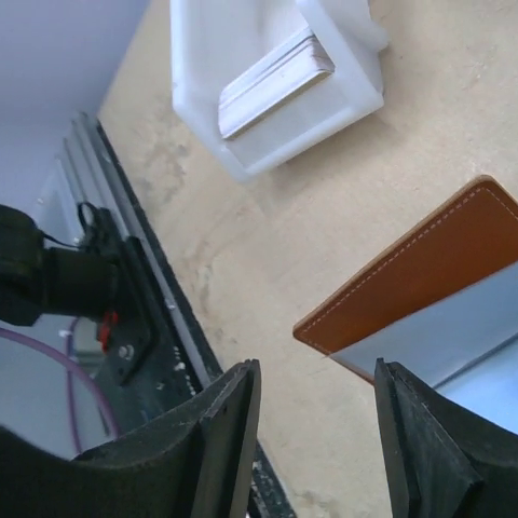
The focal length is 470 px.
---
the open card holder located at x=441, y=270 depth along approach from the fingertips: 0.038 m
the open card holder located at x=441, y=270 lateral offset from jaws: Right 0.046 m
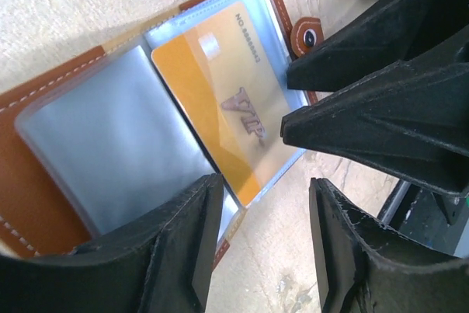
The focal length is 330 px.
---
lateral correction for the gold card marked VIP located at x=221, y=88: Left 0.021 m
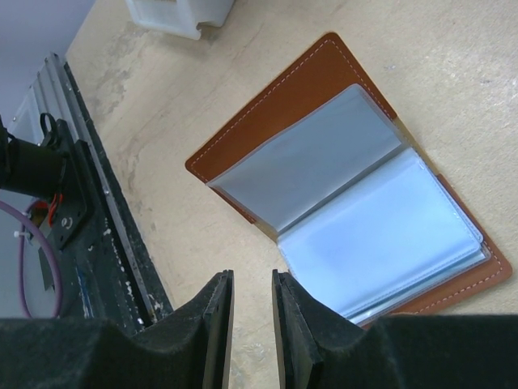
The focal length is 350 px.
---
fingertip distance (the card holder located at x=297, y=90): 0.087 m
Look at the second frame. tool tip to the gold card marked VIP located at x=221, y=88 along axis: 0.039 m
